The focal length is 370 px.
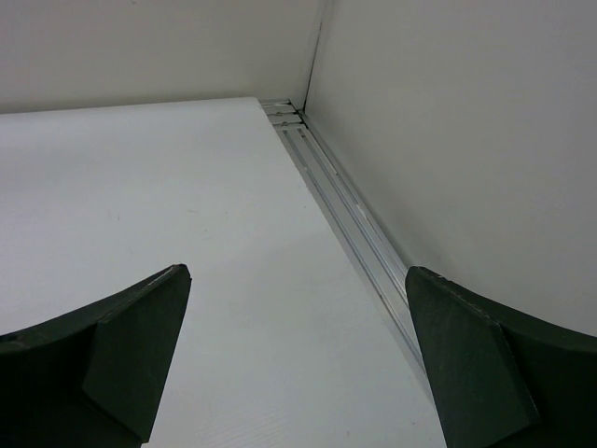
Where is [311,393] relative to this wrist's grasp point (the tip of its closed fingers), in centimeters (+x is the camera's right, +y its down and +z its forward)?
(1.6, 15.4, 22.4)

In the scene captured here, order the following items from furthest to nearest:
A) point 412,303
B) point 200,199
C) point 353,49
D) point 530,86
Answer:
point 353,49, point 200,199, point 530,86, point 412,303

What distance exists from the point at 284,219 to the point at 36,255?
0.29 metres

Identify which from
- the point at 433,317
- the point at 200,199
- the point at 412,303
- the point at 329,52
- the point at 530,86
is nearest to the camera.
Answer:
the point at 433,317

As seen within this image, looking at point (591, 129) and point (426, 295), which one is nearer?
point (426, 295)

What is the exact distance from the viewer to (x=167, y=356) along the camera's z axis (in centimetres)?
12.7

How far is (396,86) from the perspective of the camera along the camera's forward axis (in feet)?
1.71

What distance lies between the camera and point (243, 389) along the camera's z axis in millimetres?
362

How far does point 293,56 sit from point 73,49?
34.4cm

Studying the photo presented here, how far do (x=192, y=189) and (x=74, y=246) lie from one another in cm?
16.1

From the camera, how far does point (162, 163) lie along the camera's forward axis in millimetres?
526

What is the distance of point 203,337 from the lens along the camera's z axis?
38.7cm

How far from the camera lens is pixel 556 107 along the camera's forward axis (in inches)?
13.73

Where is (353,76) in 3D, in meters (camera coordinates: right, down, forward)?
(0.094, -0.239, 0.597)

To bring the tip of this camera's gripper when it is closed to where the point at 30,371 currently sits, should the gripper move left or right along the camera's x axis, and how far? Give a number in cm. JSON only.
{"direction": "left", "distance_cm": 4.6}

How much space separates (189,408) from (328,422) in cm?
13.5

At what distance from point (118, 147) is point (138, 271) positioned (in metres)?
0.21

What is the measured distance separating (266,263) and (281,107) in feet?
1.20

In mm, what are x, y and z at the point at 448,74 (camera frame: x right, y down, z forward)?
(186, -180, 444)

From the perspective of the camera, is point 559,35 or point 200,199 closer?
point 559,35

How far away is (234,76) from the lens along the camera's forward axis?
635 millimetres

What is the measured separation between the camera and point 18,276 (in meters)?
0.39

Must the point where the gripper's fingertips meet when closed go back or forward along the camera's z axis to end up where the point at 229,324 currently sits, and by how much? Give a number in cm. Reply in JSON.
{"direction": "forward", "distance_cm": 25.2}

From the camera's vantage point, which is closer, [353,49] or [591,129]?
[591,129]

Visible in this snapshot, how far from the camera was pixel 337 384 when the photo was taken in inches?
15.15

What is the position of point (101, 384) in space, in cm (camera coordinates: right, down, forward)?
(-4.5, 3.8, 8.5)

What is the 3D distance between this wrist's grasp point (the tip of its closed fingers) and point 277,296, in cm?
29.4
